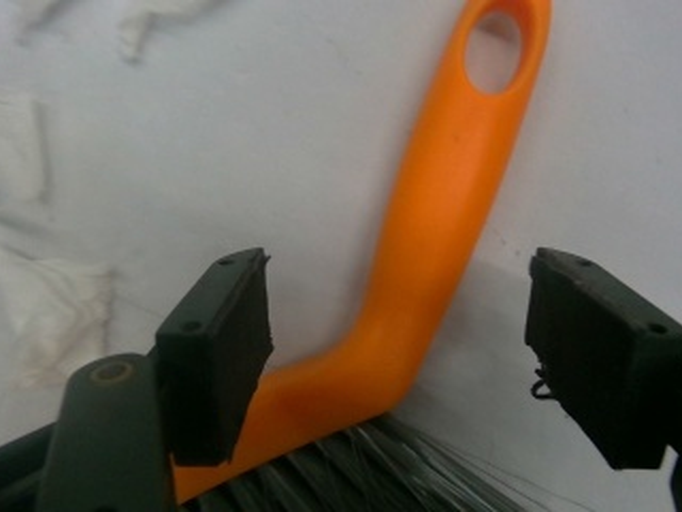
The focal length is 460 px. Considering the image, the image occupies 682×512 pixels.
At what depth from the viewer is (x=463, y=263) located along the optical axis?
11.0cm

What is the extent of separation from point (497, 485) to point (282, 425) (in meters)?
0.062

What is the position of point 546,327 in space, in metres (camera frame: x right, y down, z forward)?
(0.040, 0.014, 0.088)

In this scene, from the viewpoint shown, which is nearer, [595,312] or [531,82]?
[595,312]

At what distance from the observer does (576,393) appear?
0.262 ft

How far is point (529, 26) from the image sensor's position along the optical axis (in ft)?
0.362

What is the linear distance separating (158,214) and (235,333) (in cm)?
6.3

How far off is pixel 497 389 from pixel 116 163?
0.392ft

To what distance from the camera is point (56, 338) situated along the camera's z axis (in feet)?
0.413

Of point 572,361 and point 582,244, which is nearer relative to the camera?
point 572,361

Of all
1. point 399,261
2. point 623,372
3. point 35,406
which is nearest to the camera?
point 623,372

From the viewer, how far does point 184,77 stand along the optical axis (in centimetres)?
12.4

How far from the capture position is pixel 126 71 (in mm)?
125

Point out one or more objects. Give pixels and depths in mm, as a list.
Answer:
- orange handle (440, 214): 106 mm

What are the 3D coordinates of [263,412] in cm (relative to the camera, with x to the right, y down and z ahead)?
(-1.9, 3.8, 11.2)

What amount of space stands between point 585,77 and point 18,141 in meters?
0.152

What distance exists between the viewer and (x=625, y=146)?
12.0cm

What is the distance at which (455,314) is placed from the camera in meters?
0.124
